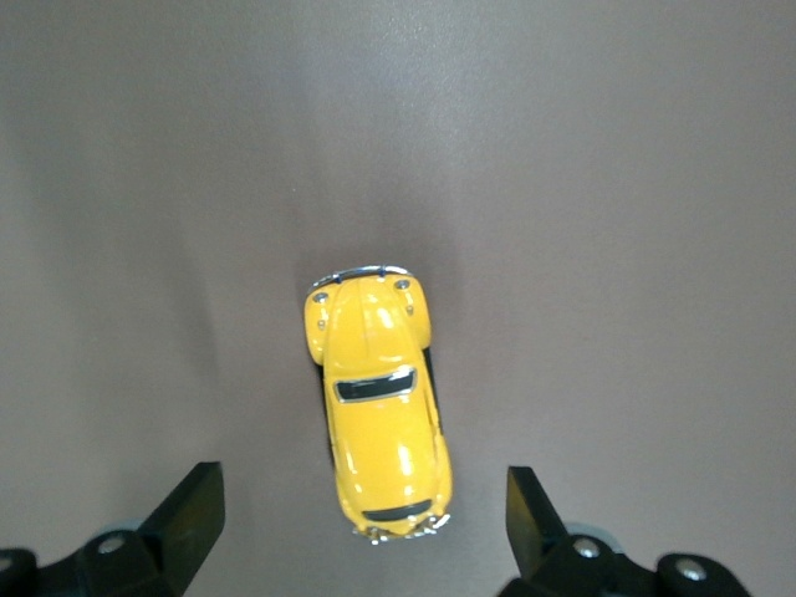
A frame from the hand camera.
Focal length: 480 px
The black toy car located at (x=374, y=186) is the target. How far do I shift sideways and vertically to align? not in this picture
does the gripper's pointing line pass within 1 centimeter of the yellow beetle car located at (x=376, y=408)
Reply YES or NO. NO
